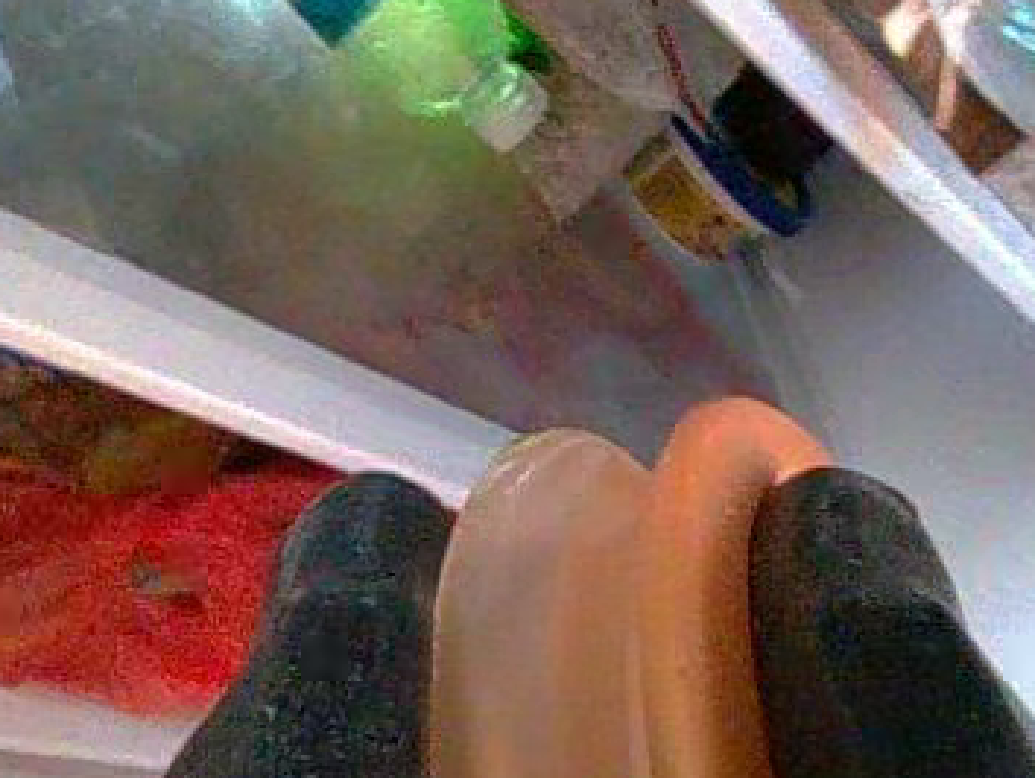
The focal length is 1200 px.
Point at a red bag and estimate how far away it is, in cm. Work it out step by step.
Position in the image: (121, 603)
Opposite edges: (127, 498), (131, 709)
Size in pixels = √((131 − 127)² + (709 − 498)²) = 211 px
Actual size ≈ 8.2 cm
Distance = focal length × actual size / size in pixels = 1200 × 8.2 / 211 = 46.6 cm
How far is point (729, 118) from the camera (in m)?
0.594
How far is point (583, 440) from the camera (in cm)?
10.7
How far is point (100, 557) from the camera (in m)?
0.445
